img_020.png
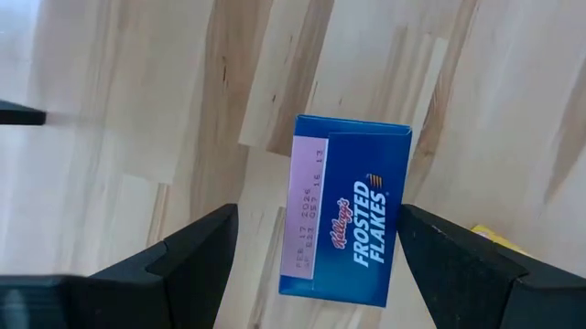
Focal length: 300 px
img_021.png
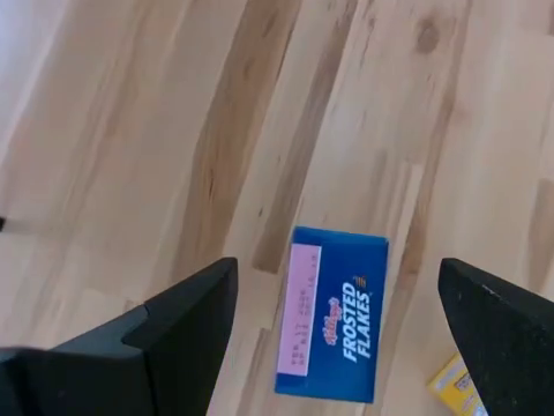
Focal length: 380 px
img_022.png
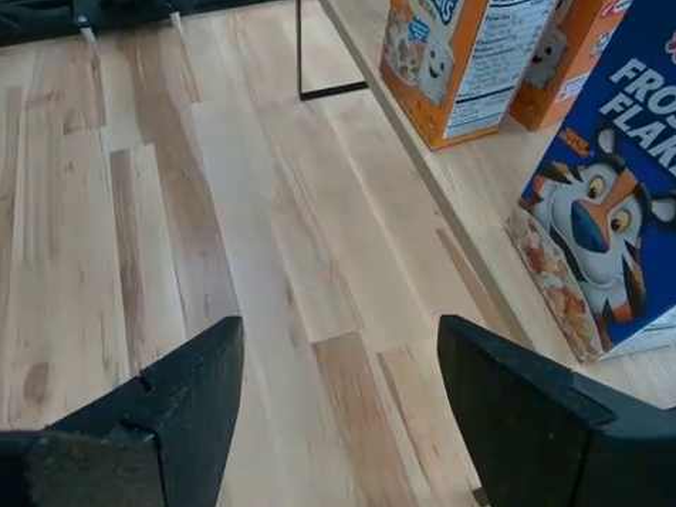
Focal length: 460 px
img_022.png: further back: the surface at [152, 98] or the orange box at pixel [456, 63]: The surface at [152, 98]
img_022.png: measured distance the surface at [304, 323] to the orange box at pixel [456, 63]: 8.4 in
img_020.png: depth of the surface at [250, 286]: 9.6 in
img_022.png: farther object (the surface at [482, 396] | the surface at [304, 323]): The surface at [304, 323]
